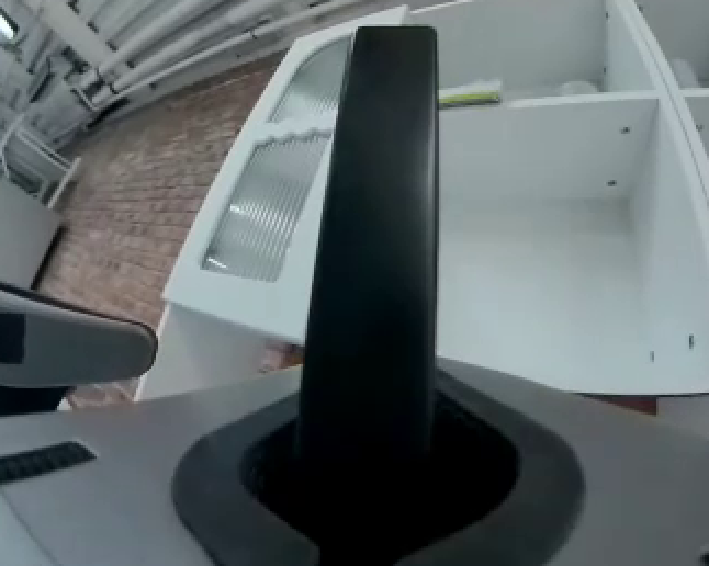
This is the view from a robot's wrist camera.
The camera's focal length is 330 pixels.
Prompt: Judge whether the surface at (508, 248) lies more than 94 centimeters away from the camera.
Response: No

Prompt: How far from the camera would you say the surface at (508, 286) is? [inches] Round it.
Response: 20 inches or so.

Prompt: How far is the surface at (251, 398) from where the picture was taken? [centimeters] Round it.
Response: I'd estimate 9 centimeters.

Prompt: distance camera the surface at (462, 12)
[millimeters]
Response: It's 474 millimeters away.

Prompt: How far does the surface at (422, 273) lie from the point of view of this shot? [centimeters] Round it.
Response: Depth: 8 centimeters.

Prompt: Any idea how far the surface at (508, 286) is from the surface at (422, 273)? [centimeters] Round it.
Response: Around 50 centimeters, point to point.

